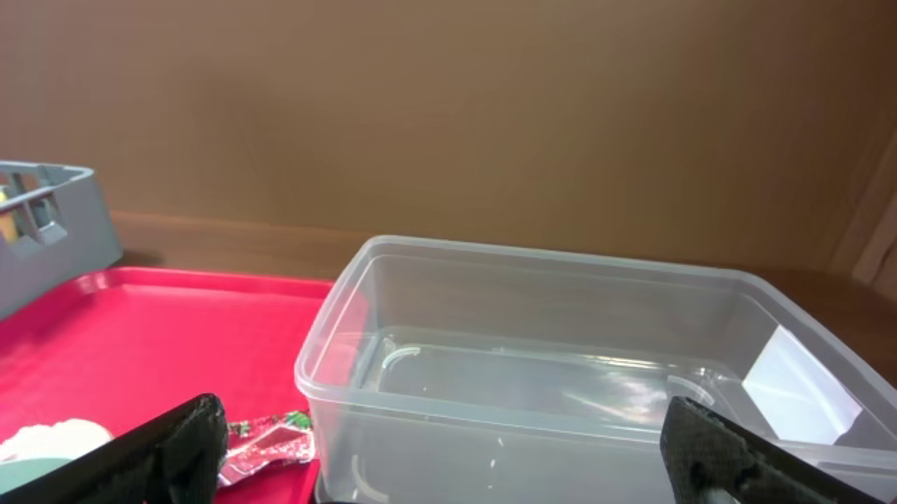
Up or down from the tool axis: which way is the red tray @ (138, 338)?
Down
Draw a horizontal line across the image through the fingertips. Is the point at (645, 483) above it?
No
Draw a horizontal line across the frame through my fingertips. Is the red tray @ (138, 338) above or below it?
Above
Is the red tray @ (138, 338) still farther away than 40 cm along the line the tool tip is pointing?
No
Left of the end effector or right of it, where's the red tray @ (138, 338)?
left
